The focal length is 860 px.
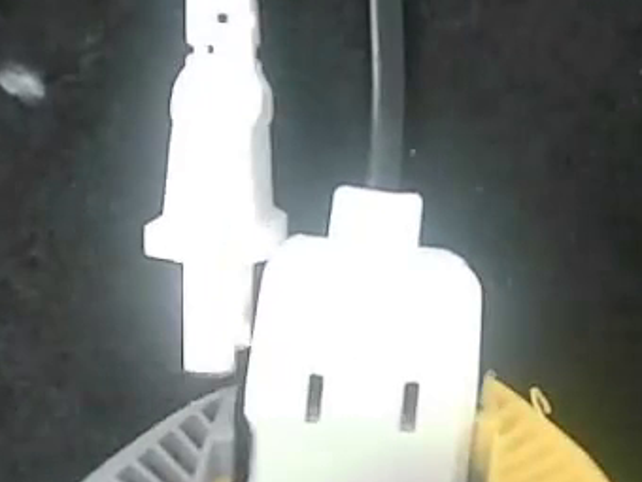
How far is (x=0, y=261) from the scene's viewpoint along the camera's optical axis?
0.12 metres

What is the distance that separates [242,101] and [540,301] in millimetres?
48

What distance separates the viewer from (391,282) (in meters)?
0.11

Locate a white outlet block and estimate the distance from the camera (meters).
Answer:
(354,452), 0.112 meters

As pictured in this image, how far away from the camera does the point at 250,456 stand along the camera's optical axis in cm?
11.4

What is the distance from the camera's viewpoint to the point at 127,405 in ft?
0.39

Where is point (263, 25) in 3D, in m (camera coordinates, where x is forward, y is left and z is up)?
(0.110, 0.007, 0.027)

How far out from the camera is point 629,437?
0.12m

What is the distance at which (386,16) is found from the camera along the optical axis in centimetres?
10.7

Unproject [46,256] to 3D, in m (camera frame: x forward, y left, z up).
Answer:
(0.115, 0.036, -0.002)

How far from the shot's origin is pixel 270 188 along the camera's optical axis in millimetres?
112

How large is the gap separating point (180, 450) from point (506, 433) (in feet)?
0.14

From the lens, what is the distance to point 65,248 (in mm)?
114

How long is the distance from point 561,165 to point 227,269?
4.6 centimetres

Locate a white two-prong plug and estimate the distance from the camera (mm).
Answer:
(214, 159), 107 mm

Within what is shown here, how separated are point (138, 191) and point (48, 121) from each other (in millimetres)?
14
